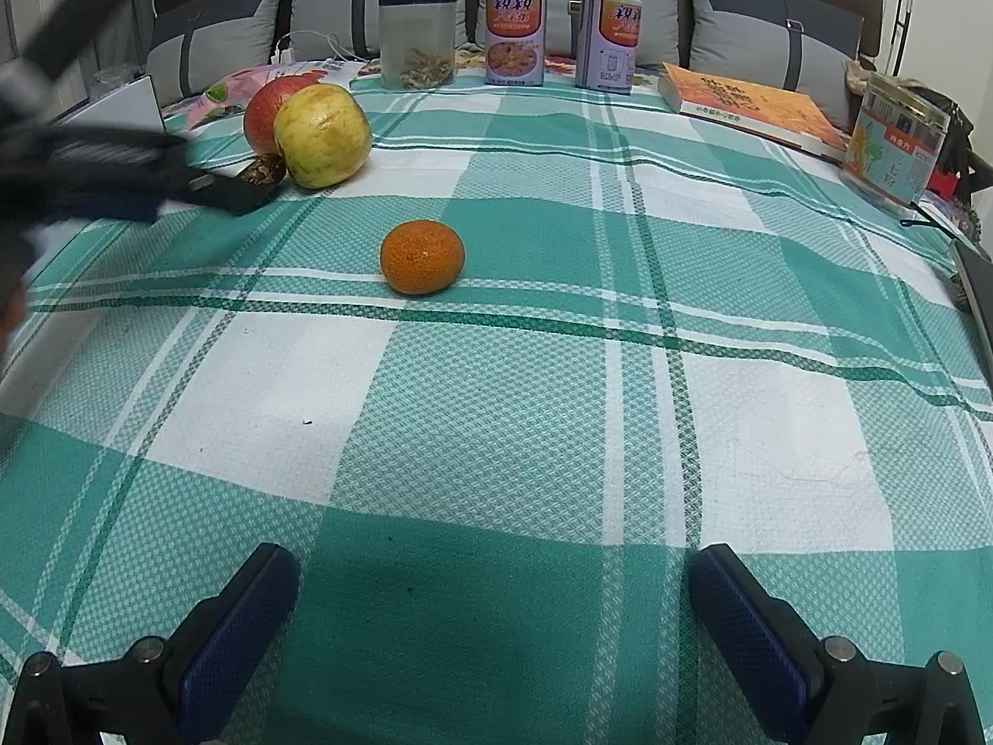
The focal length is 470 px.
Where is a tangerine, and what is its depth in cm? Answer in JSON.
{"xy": [422, 257], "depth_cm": 16.0}
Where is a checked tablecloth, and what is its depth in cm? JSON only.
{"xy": [561, 425], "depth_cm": 13.7}
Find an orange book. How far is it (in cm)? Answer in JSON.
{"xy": [749, 104], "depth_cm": 36.0}
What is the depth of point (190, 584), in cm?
10.3
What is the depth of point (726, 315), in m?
0.17
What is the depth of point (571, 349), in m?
0.16
